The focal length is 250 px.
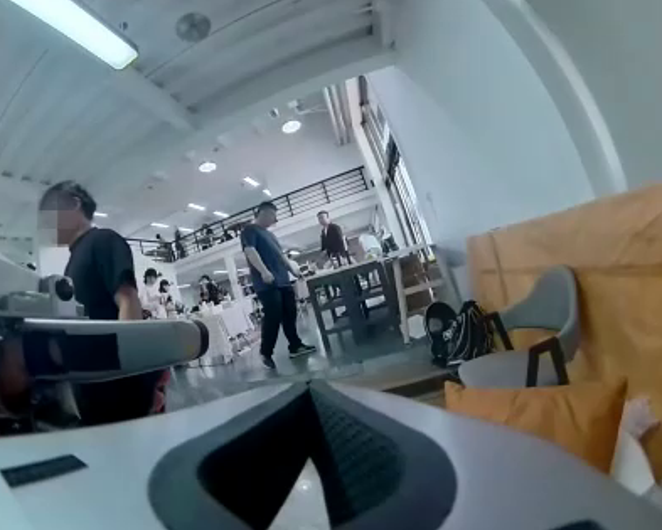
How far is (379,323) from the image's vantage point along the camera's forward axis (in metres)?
2.713

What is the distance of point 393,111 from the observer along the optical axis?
2646 millimetres

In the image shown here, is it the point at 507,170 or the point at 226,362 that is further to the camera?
the point at 226,362

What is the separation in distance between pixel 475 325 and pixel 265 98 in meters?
2.415

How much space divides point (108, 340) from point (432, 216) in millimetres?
2941

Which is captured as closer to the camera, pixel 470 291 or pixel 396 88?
pixel 470 291

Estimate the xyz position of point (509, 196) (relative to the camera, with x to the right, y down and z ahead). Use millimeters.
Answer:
(955, -356, 1196)

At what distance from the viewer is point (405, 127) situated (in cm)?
249.2

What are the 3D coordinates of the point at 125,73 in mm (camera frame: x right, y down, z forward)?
(-1413, -1346, 1176)

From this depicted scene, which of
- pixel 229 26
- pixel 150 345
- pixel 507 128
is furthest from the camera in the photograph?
pixel 229 26

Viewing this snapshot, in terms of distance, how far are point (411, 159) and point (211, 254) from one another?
365.2 cm

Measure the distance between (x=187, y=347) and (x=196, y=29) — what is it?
1691 millimetres

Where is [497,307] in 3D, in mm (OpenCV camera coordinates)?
(1071, 274, 1494)

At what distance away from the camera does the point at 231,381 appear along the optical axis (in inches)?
94.14

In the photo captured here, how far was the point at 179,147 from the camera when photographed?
206.7 cm

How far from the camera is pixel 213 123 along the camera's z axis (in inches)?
78.75

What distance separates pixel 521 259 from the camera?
117.0cm

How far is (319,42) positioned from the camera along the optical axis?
1.749 m

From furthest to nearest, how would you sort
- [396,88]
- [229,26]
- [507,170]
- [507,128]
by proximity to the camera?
1. [396,88]
2. [229,26]
3. [507,170]
4. [507,128]

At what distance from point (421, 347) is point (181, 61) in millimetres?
2931

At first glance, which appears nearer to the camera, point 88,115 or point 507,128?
point 507,128

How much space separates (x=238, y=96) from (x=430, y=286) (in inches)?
93.00

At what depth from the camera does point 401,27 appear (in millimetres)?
1475
